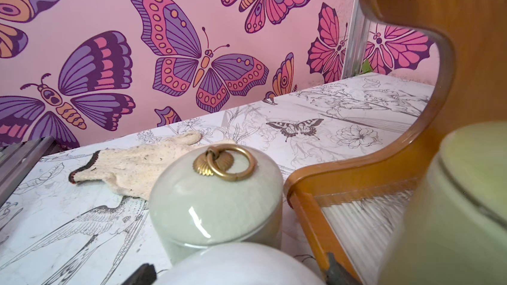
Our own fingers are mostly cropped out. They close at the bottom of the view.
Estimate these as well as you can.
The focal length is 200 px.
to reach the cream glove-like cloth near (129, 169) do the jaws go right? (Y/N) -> N
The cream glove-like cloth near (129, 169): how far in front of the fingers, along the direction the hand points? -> 16 cm
